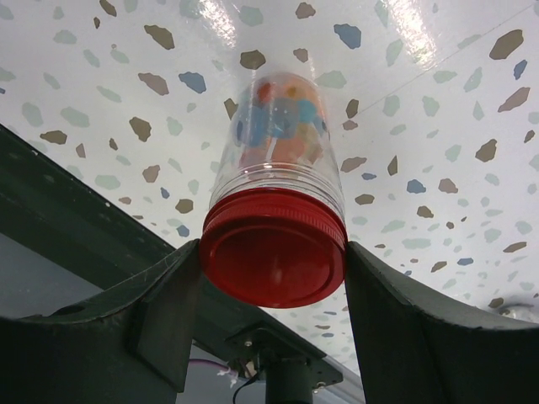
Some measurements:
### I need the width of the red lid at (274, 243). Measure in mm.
58

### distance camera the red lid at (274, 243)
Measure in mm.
145

